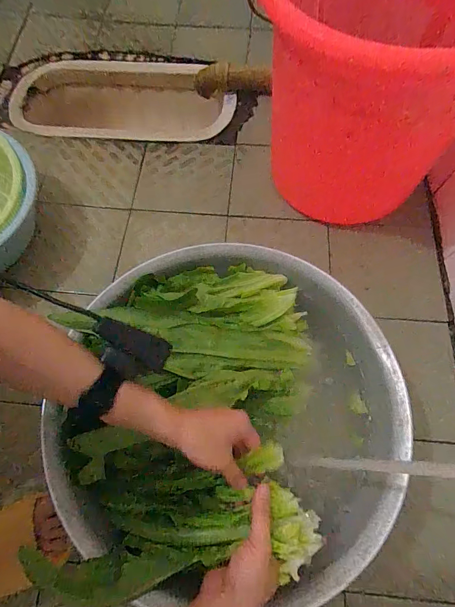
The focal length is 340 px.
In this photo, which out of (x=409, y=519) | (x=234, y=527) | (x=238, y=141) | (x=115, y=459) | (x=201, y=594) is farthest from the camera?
(x=238, y=141)

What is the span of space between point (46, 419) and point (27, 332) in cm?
16.4

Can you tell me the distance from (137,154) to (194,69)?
1.013ft

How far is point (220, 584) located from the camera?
0.962ft

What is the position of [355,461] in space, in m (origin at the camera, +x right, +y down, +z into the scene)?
(0.159, 0.197, 0.411)

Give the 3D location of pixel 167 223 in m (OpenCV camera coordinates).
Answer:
(-0.123, -0.160, 0.699)

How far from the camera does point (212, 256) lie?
0.51 m

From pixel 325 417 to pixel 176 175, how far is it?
0.58 m

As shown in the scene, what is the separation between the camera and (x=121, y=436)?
0.39 metres

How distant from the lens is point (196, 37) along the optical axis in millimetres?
995

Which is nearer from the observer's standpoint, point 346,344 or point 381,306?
point 346,344

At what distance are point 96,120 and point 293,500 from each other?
42.38 inches

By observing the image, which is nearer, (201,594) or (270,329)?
(201,594)

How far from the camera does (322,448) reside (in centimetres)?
42.7

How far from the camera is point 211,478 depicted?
14.93 inches

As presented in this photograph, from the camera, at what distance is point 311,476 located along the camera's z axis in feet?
1.34

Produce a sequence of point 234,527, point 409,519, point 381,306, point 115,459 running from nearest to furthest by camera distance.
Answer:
1. point 234,527
2. point 115,459
3. point 409,519
4. point 381,306

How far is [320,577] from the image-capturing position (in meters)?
0.34

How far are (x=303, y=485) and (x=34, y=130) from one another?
3.035 feet

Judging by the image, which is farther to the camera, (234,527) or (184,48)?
(184,48)

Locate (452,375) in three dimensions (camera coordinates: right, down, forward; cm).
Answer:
(36.2, 11.8, 54.5)

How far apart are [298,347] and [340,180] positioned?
481 mm

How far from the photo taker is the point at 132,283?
0.48 meters
